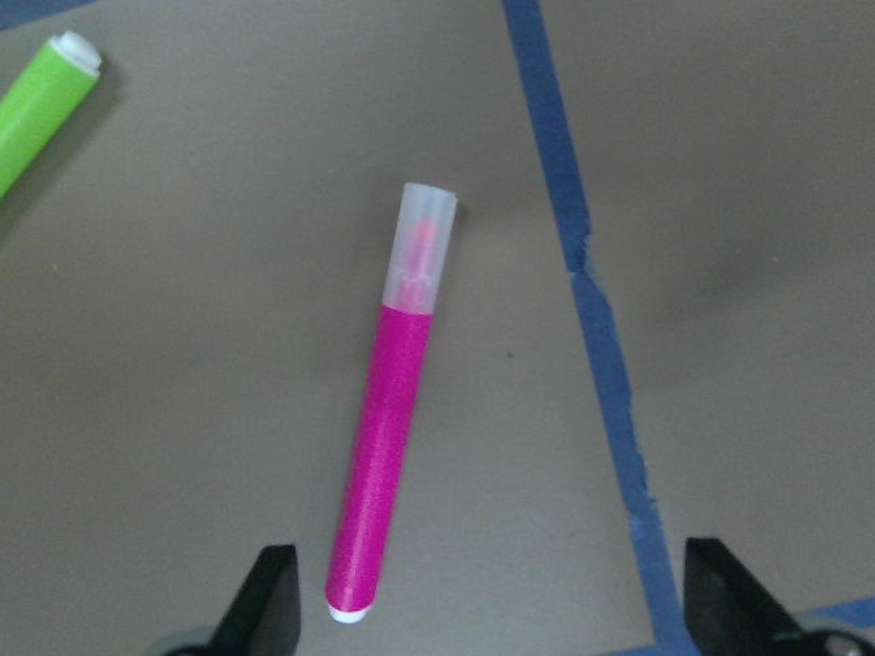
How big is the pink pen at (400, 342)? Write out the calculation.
True span ≈ 13.3 cm
Opposite edges: (346, 623), (431, 188)
Span in pixels = √((431 − 346)² + (623 − 188)²) = 443 px
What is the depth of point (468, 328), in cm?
18.8
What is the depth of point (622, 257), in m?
0.182
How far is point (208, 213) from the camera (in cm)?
19.0
